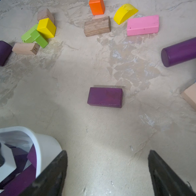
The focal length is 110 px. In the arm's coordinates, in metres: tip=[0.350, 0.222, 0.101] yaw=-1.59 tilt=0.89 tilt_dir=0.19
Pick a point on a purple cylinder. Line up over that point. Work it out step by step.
Purple cylinder: pixel (185, 50)
Going straight down, the gripper lands at: (122, 154)
Gap right in the image ≈ 0.104 m
Gap up in the image ≈ 0.135 m
Image right, in the arm's axes = (cos(yaw), sin(yaw)) = (cos(-1.59), sin(-1.59)) = (-0.019, -1.000)
Image up, in the arm's axes = (-sin(yaw), cos(yaw)) = (1.000, -0.019)
Move = gap right · image right + gap up · image up = 0.104 · (-0.019, -1.000) + 0.135 · (1.000, -0.019) = (0.133, -0.107) m
Goal = tip + move = (0.350, 0.222) + (0.133, -0.107) = (0.483, 0.115) m
Distance to move = √(0.133² + (-0.107)²) = 0.171 m
Lined up before the move (within 0.02 m)? 0.171 ≥ 0.02, so no
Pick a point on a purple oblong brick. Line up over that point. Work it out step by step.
Purple oblong brick: pixel (105, 97)
Going straight down, the gripper lands at: (122, 154)
Gap right in the image ≈ -0.024 m
Gap up in the image ≈ 0.082 m
Image right, in the arm's axes = (cos(yaw), sin(yaw)) = (cos(-1.59), sin(-1.59)) = (-0.019, -1.000)
Image up, in the arm's axes = (-sin(yaw), cos(yaw)) = (1.000, -0.019)
Move = gap right · image right + gap up · image up = -0.024 · (-0.019, -1.000) + 0.082 · (1.000, -0.019) = (0.082, 0.022) m
Goal = tip + move = (0.350, 0.222) + (0.082, 0.022) = (0.432, 0.244) m
Distance to move = √(0.082² + 0.022²) = 0.085 m
Lined up before the move (within 0.02 m)? 0.085 ≥ 0.02, so no
